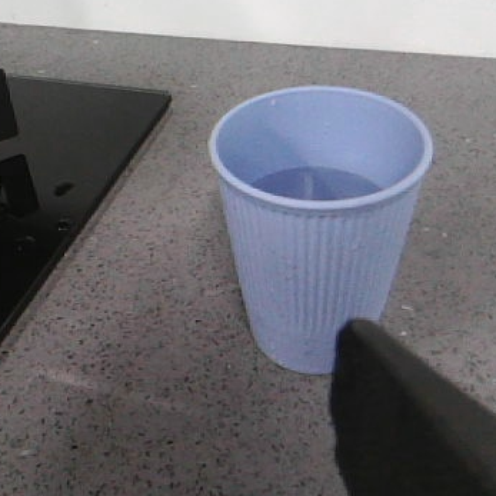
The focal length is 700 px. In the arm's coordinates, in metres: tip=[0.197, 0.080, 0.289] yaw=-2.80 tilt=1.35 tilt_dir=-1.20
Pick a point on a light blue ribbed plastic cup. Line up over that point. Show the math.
Light blue ribbed plastic cup: pixel (322, 166)
Where the gripper would land: below the picture
Offset right in the picture ≈ 0.061 m
Offset up in the picture ≈ 0.182 m
Picture right, in the arm's axes = (cos(yaw), sin(yaw)) = (cos(-2.80), sin(-2.80)) = (-0.942, -0.335)
Picture up, in the arm's axes = (-sin(yaw), cos(yaw)) = (0.335, -0.942)
Move = offset right × picture right + offset up × picture up = 0.061 × (-0.942, -0.335) + 0.182 × (0.335, -0.942) = (0.004, -0.192) m
Target = tip + move = (0.197, 0.080) + (0.004, -0.192) = (0.201, -0.112) m
Length of the move = √(0.004² + (-0.192)²) = 0.192 m
Lined up to begin with (within 0.02 m)? 0.192 ≥ 0.02, so no
